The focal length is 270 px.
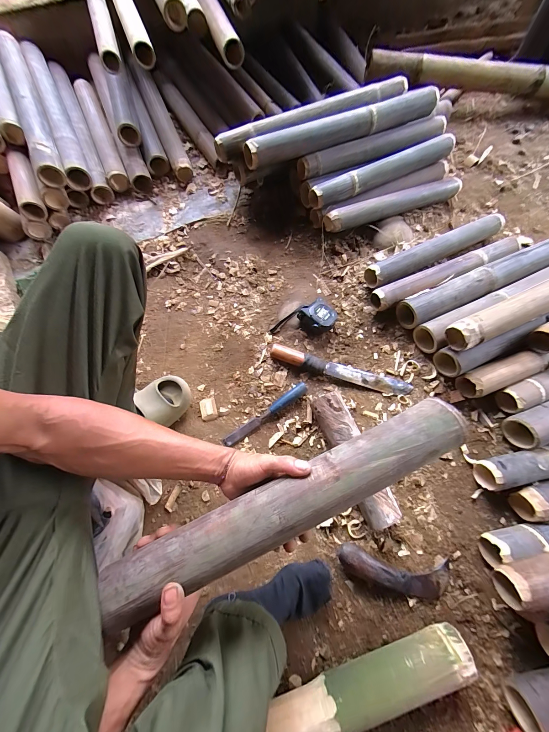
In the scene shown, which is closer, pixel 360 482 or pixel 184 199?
pixel 360 482

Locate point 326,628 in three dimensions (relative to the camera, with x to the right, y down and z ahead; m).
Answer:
(0.095, 0.479, 0.492)

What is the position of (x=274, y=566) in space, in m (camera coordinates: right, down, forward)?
(0.000, 0.392, 0.528)

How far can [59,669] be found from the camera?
8.15 inches

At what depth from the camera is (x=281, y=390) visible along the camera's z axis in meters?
0.648

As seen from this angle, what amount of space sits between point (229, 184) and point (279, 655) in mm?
1109

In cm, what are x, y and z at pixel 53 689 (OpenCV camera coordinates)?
(-16.0, 23.4, 19.5)

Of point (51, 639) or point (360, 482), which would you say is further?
point (360, 482)

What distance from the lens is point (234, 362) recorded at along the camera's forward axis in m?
0.674

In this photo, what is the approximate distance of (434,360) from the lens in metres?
0.644

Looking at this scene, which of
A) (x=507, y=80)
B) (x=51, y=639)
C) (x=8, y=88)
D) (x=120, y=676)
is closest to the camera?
(x=51, y=639)

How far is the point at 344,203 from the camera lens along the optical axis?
2.513 ft

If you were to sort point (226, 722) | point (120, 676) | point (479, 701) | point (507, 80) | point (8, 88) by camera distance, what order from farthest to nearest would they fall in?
point (507, 80)
point (8, 88)
point (479, 701)
point (120, 676)
point (226, 722)

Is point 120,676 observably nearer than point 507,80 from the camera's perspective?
Yes

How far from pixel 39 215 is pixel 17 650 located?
2.920 ft

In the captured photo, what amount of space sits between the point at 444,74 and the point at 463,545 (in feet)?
4.645

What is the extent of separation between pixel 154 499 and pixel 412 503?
54.0 centimetres

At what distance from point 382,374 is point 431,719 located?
60.5 centimetres

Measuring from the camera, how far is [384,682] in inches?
16.69

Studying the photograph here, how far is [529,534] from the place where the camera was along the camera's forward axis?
19.77 inches

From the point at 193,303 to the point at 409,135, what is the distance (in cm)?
80.1

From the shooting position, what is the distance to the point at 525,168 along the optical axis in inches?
35.92

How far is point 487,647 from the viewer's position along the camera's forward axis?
490mm
